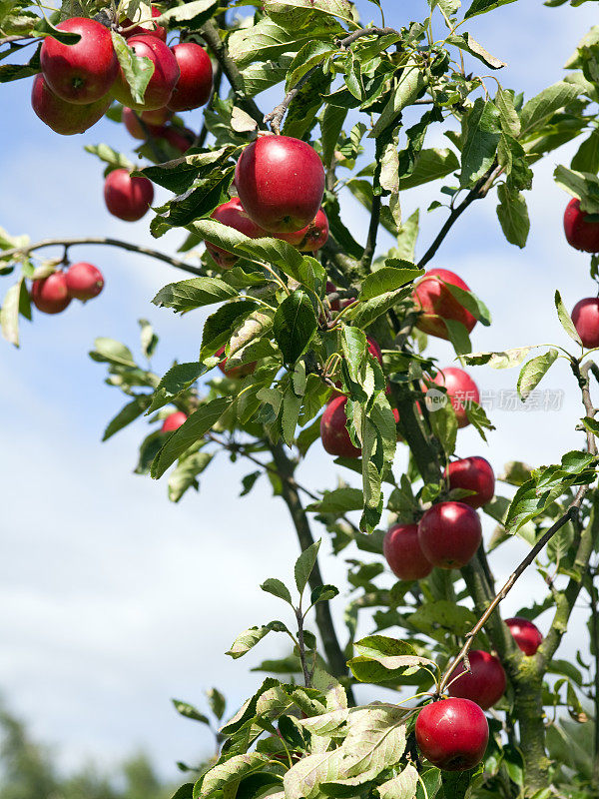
straight-line distance the green leaf seen at x=189, y=433 to the cluster of red apples seen at x=66, y=287 (cm) = 72
depth at the green leaf seen at x=189, y=433 (cm) = 96
larger camera distance the cluster of red apples seen at x=66, y=287 or the apple with red skin seen at x=280, y=183 = cluster of red apples
the surface at x=79, y=54 to the apple with red skin seen at x=280, y=183 straight line (cm) = 17
range the surface at x=451, y=529 to the surface at x=288, y=326 (cm) = 35
depth to the surface at x=115, y=14 (cm) = 93
